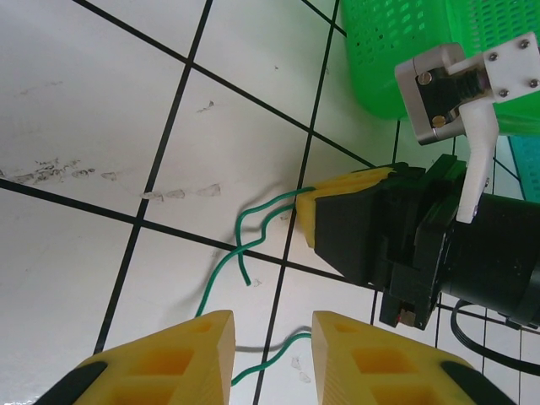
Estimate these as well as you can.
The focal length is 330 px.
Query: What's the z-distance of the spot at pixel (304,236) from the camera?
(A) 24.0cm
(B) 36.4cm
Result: A
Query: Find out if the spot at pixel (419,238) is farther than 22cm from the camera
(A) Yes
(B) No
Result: B
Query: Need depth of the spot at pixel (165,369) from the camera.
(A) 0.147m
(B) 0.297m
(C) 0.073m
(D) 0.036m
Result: C
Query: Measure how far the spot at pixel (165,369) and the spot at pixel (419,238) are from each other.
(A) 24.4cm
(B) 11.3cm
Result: B
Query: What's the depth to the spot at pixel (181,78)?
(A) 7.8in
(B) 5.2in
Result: A
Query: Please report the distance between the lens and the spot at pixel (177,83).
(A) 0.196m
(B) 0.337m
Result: A
